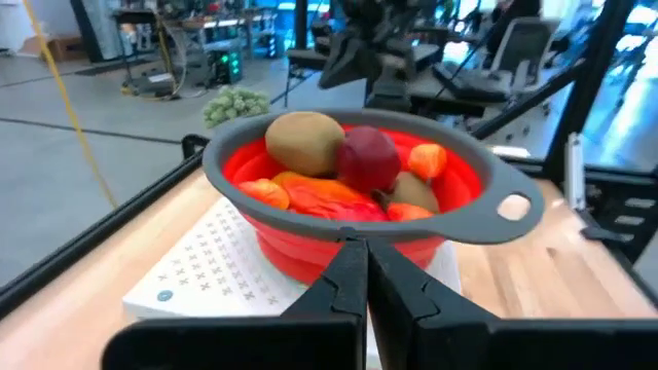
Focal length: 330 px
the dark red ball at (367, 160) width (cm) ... 4.7
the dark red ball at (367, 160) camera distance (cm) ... 22.4
